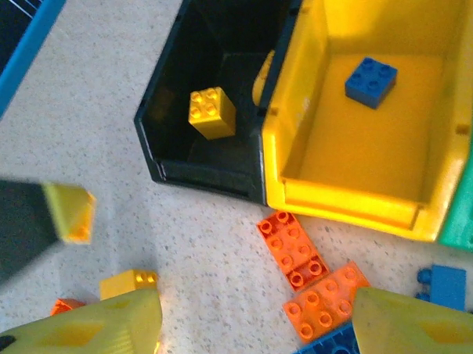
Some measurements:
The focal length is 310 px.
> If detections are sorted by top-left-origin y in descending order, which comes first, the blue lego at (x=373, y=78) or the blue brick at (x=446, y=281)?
the blue brick
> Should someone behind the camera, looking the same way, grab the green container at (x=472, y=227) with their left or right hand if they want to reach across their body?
left
